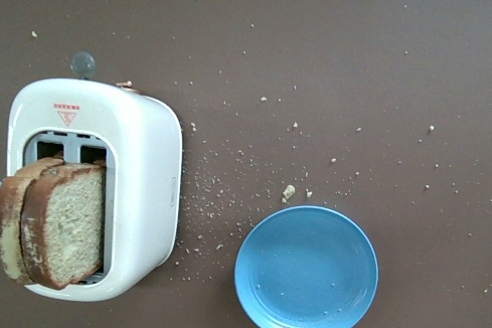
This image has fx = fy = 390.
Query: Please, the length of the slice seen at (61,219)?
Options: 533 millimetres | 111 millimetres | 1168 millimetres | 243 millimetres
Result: 111 millimetres
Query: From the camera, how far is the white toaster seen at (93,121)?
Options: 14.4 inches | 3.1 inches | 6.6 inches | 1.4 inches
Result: 14.4 inches
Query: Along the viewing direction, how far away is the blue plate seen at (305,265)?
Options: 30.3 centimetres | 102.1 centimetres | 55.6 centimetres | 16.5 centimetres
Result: 55.6 centimetres
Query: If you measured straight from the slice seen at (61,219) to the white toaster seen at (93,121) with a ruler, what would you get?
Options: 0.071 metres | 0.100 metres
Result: 0.100 metres
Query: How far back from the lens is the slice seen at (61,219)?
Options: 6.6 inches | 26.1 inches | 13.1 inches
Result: 13.1 inches
